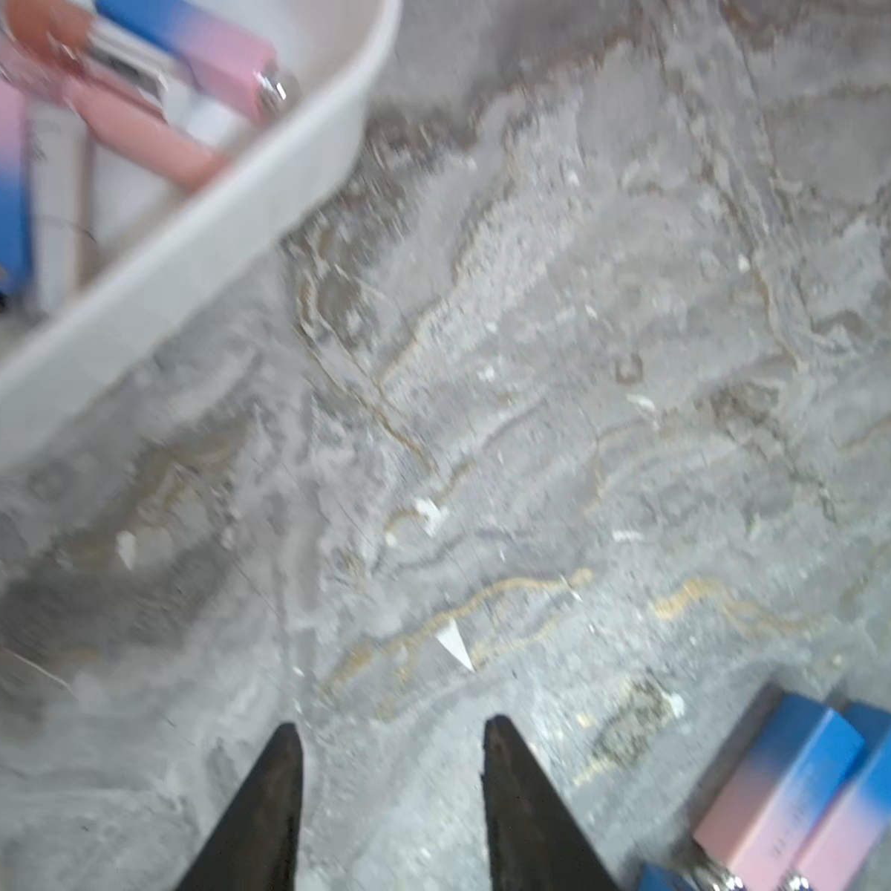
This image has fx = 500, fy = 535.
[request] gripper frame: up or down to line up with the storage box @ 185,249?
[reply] up
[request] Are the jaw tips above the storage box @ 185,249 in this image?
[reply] no
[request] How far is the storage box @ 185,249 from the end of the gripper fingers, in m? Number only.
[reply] 0.12
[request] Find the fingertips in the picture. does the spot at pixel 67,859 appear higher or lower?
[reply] lower
